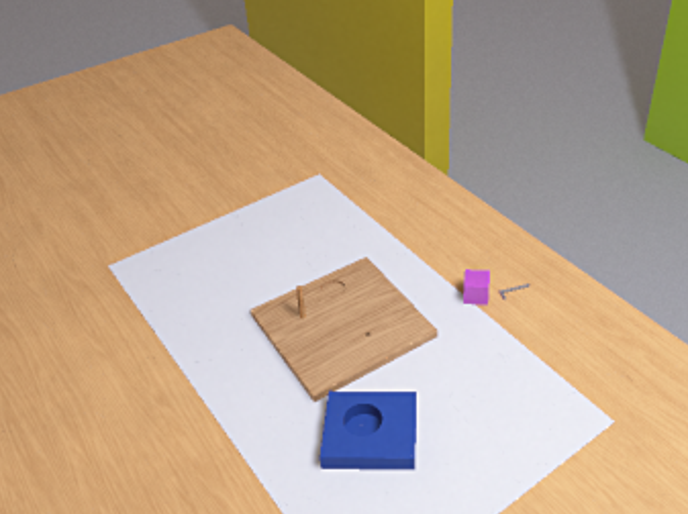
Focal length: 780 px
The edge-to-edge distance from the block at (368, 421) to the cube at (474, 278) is 16 centimeters.
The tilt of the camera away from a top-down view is 48°.
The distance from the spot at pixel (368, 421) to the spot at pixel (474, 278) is 23 centimeters.
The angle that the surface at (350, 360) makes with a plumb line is 90°.
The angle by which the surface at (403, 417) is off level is 0°.
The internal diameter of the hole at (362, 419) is 4 centimeters.
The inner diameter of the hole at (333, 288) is 3 centimeters.
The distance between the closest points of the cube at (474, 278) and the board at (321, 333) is 6 centimeters.
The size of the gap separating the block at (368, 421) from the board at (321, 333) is 1 centimeter.
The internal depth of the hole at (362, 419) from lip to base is 2 centimeters.
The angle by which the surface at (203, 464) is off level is 0°.
